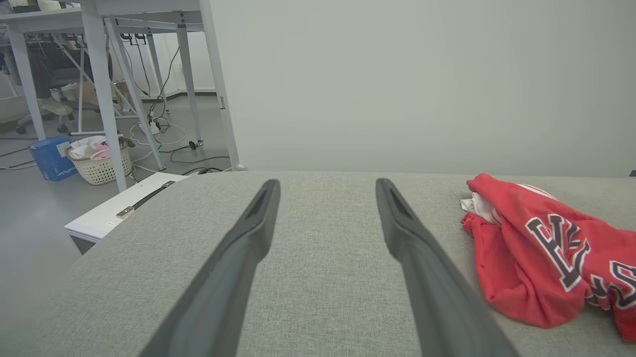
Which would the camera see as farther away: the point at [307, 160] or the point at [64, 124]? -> point at [64, 124]
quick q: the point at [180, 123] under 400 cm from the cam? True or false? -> true
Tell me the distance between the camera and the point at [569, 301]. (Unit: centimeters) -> 18.6
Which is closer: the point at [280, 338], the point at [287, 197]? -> point at [280, 338]
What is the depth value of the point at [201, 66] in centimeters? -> 254.1
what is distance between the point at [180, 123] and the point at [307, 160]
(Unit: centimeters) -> 171.7
